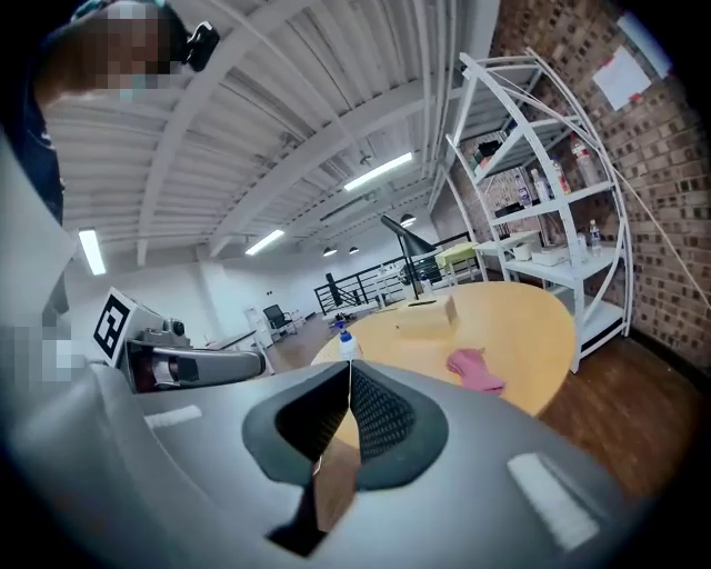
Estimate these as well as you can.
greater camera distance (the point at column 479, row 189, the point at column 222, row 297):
The point at column 222, row 297
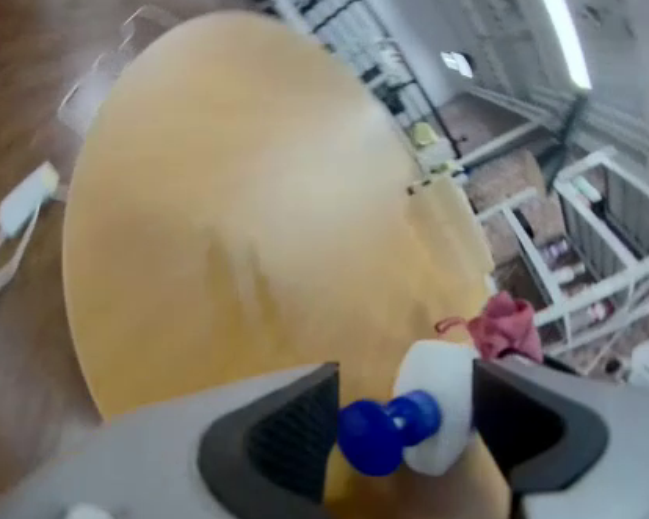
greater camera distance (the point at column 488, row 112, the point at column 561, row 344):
The point at column 488, row 112
